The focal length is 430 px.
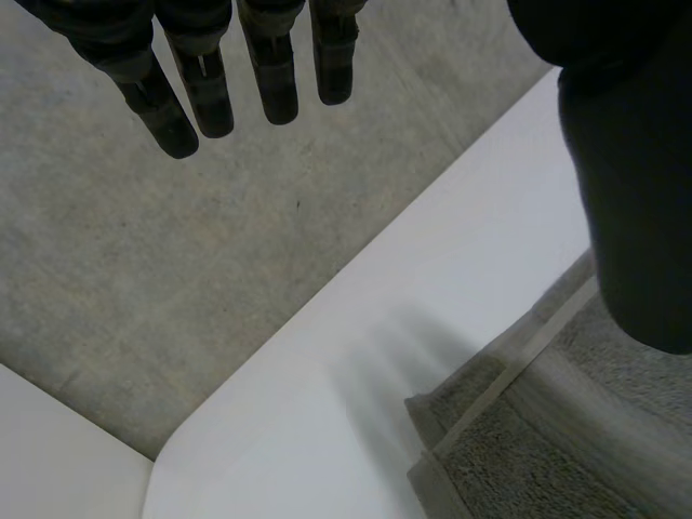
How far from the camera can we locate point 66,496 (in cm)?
39.6

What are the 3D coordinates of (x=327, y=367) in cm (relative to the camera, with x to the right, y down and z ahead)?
(-1.9, 9.8, 39.9)

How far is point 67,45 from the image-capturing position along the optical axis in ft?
1.385

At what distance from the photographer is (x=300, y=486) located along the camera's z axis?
1.004ft

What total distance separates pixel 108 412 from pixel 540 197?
1.760 ft

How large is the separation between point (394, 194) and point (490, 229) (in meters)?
0.195

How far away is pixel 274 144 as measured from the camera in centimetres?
49.8

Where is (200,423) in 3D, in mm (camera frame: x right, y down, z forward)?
(-174, 190, 500)

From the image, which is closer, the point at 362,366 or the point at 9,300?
the point at 362,366

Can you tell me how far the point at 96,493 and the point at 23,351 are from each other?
0.180 m

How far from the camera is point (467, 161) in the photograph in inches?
20.88

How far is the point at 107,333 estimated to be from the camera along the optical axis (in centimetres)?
49.3

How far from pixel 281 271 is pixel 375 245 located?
0.123m

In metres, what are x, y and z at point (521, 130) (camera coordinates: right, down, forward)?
(0.203, -0.155, 0.492)

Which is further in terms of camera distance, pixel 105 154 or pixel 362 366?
pixel 105 154

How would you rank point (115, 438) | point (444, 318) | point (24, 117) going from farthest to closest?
point (115, 438) → point (24, 117) → point (444, 318)

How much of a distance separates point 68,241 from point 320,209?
0.284 meters

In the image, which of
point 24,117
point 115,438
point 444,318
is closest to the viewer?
point 444,318

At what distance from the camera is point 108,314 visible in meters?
0.489

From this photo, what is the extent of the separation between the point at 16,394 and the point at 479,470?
1.555ft

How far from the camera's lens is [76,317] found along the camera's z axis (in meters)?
0.480

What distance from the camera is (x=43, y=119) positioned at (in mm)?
429
